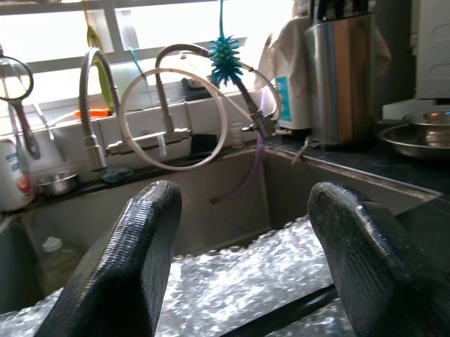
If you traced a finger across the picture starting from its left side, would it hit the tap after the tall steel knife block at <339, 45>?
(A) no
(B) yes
(A)

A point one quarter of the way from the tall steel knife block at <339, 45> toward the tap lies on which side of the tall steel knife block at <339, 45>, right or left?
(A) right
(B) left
(B)

